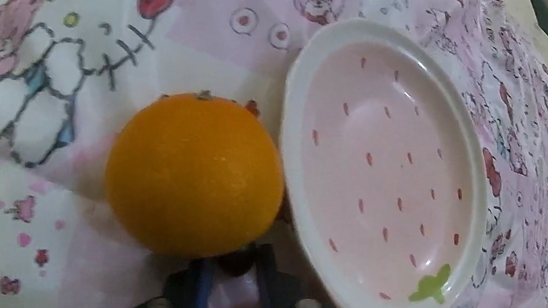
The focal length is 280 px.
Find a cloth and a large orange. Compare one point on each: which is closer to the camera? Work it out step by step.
Cloth: pixel (95, 1), depth ~ 10.4 cm
Large orange: pixel (195, 182), depth ~ 7.9 cm
Compare the depths: 7.9 < 10.4
Closer: large orange
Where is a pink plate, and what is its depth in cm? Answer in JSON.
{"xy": [385, 165], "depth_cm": 16.7}
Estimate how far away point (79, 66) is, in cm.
10.3
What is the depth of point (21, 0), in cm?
9.2
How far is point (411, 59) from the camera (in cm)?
16.9
